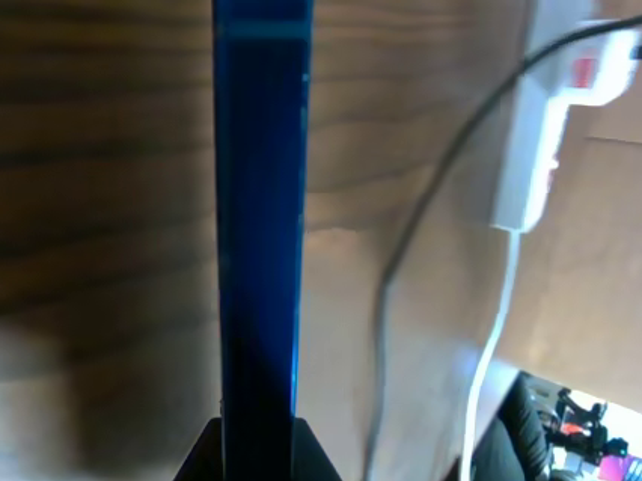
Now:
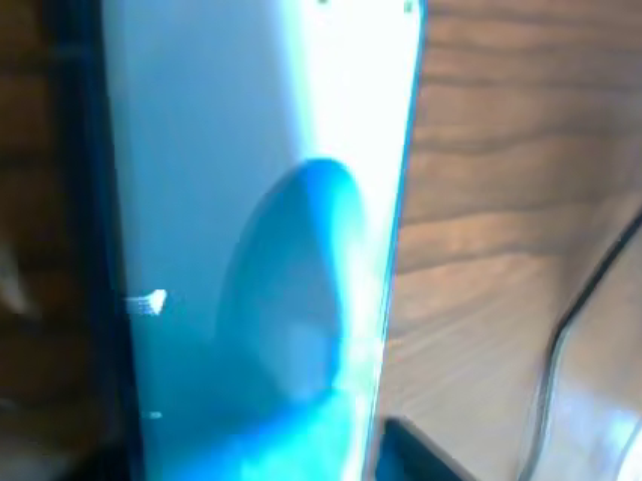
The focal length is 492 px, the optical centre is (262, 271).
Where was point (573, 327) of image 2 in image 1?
[395, 285]
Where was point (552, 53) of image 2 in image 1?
[327, 52]
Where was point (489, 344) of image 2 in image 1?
[320, 313]
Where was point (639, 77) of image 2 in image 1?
[415, 68]
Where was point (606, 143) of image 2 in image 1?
[396, 126]
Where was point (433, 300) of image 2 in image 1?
hidden
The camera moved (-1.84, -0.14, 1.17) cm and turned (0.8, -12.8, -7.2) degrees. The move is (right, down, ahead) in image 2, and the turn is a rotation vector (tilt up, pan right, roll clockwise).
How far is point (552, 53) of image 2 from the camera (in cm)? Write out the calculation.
In image 1: (327, 52)
Lens distortion: small
Without the rotation = (327, 52) rotated by (-0.8, 12.8, 7.2) degrees = (472, 64)
Disparity in x = 472 - 552 = -80 px
Pixels from centre = 472 - 262 = 210 px
Depth = (focal length · move right - pixels from centre · move ahead) / disparity = (492 · (-1.84) - 210 · 1.17) / (-80) = (-905.28 - 245.7) / (-80) = -1150.98 / (-80) = 14.4 cm
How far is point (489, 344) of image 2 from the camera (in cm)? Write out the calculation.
In image 1: (320, 313)
Lens distortion: small
Without the rotation = (320, 313) rotated by (-0.8, 12.8, 7.2) degrees = (430, 337)
Disparity in x = 430 - 489 = -59 px
Pixels from centre = 430 - 262 = 168 px
Depth = (focal length · move right - pixels from centre · move ahead) / disparity = (492 · (-1.84) - 168 · 1.17) / (-59) = (-905.28 - 196.56) / (-59) = -1101.84 / (-59) = 18.7 cm
